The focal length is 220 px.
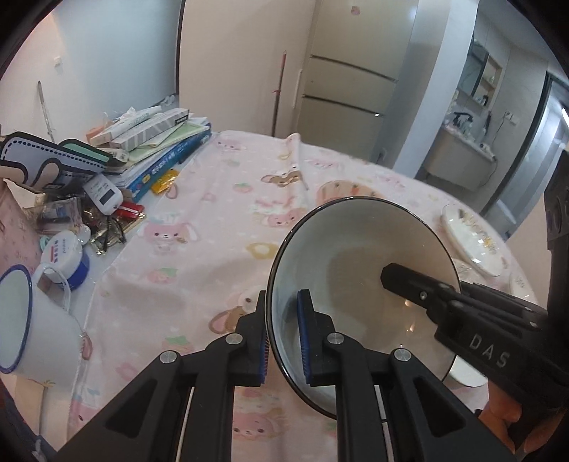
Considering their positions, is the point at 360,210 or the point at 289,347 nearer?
the point at 289,347

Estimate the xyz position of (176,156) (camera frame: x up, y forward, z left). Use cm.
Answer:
(15.5, 35.0, 19.8)

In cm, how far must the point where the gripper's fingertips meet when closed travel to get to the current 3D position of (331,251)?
4.1

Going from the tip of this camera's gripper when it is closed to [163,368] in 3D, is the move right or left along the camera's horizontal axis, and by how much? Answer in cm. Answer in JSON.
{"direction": "left", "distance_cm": 4.1}

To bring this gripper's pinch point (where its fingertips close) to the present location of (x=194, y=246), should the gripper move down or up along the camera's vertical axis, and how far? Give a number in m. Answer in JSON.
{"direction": "up", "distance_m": 0.028}

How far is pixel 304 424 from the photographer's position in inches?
5.48

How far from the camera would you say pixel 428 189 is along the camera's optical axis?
47.4 cm

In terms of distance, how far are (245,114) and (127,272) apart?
1.590 m

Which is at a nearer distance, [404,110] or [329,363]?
[329,363]

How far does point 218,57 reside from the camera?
1.081 m

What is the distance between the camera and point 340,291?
140mm

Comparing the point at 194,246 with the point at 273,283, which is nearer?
the point at 273,283

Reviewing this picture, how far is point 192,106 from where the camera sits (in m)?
1.365

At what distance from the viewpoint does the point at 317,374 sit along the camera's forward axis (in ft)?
0.207

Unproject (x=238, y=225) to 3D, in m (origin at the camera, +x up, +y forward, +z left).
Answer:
(0.020, 0.282, 0.059)

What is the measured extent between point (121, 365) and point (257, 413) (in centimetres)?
13.5

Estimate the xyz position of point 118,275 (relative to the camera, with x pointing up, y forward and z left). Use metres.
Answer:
(-0.038, 0.184, 0.177)

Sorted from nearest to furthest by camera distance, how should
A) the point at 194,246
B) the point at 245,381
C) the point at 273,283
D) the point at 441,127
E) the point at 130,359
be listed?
the point at 245,381, the point at 273,283, the point at 130,359, the point at 194,246, the point at 441,127

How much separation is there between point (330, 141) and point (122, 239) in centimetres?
123.1

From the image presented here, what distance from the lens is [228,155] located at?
0.390 m

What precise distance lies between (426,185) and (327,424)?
1.923ft

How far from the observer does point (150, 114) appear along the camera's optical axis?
1.127 feet

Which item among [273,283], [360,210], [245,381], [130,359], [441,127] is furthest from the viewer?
[441,127]

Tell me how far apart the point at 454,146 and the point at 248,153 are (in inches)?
64.61

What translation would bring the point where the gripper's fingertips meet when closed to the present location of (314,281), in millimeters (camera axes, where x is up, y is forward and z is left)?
(10, 0, -19)

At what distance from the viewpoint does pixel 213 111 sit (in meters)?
1.409

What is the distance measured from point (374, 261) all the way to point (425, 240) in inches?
1.49
